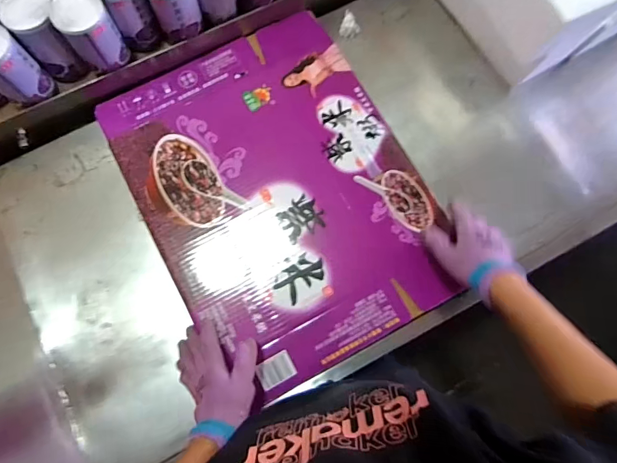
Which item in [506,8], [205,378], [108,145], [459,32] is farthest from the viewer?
[459,32]

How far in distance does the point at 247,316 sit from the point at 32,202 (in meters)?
0.36

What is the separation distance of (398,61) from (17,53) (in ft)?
1.83

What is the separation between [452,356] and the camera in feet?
3.95

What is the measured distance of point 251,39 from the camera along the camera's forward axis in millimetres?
636

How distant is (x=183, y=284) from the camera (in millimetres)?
546

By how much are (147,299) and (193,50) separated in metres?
0.39

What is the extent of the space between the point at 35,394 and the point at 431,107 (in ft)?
2.35

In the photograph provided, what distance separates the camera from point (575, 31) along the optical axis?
1.825ft

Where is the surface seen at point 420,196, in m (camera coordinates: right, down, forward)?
(0.159, -0.051, 0.600)

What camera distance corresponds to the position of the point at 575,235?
2.069ft

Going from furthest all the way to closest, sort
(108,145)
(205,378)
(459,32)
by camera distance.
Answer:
(459,32) → (108,145) → (205,378)

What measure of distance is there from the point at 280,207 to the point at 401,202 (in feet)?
0.57

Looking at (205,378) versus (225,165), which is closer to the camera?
(205,378)

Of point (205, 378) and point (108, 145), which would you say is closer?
point (205, 378)

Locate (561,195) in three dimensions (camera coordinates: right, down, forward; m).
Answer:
(0.374, -0.055, 0.630)

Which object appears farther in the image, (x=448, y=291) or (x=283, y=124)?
(x=283, y=124)

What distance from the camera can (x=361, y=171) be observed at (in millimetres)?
599

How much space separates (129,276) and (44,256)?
129 mm

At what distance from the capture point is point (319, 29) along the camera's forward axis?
643mm

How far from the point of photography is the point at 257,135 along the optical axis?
60.5cm

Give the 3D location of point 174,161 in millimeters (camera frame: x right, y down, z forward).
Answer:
(-198, -103, 591)

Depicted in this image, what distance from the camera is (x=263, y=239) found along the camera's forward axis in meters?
0.57
